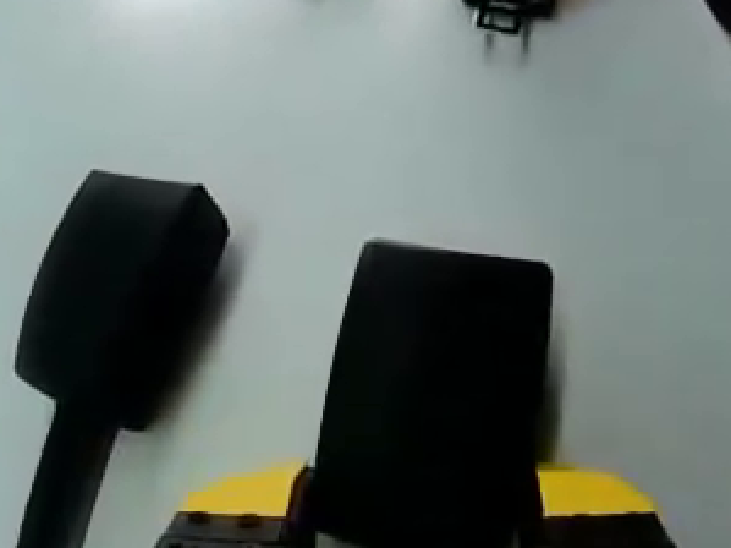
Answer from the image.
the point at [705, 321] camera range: 13.2 cm
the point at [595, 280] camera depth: 14.3 cm
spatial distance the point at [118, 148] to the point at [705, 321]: 22.2 cm
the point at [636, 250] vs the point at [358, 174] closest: The point at [636, 250]
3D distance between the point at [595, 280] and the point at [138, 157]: 17.0 cm
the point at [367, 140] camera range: 17.9 cm
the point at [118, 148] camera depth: 19.1 cm
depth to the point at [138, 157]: 18.6 cm
